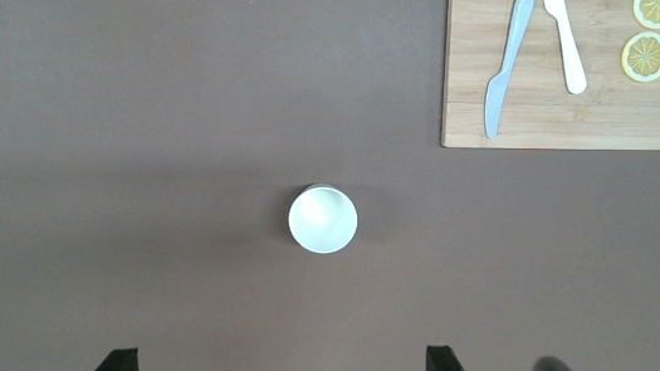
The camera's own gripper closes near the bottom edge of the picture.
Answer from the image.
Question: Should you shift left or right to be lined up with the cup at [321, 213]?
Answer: right

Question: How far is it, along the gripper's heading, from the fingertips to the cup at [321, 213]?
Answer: 14.9 in

